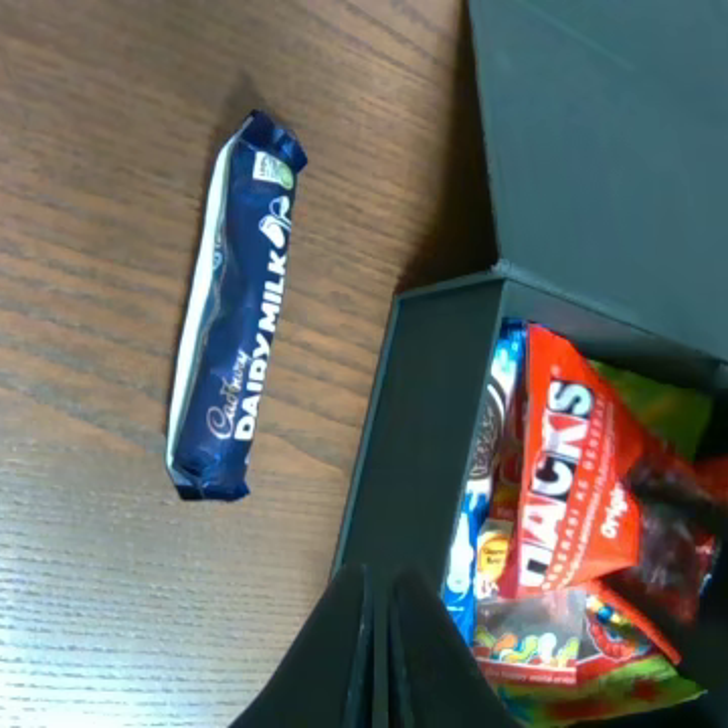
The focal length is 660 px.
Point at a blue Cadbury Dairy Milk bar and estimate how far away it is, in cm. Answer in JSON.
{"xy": [235, 300], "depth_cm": 24.7}
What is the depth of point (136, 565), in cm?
25.4
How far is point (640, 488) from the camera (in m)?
0.291
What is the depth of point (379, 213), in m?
0.300
